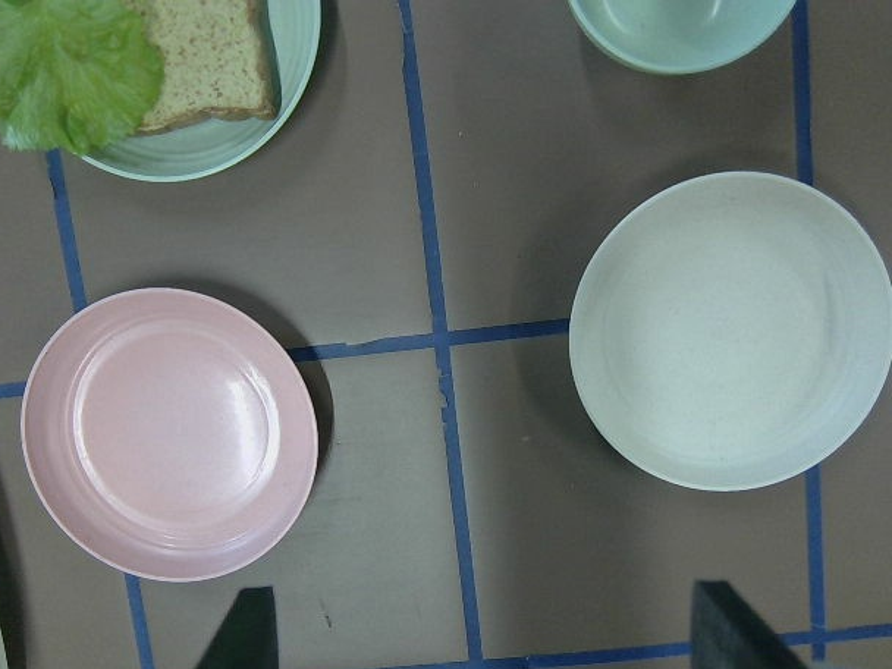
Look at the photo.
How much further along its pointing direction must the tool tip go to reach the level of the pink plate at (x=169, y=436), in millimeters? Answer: 316
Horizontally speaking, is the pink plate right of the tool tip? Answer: no
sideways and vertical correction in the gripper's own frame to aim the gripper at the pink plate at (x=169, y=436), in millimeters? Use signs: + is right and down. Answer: -194, 34
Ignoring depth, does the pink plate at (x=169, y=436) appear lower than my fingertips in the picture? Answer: no
